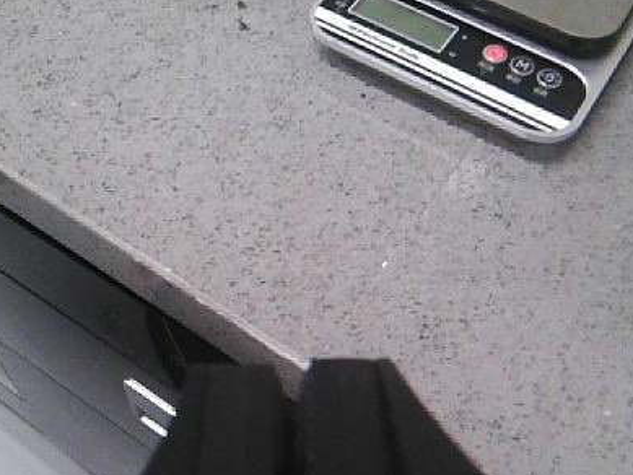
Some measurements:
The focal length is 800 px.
Where in the image do you see a blank display, and how far from the camera (in cm)? Write 'unknown' for anything that's not in the picture.
(405, 18), 41.5 centimetres

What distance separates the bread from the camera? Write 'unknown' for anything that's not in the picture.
unknown

how far apart pixel (321, 209) and pixel (563, 384)
12.7 centimetres.

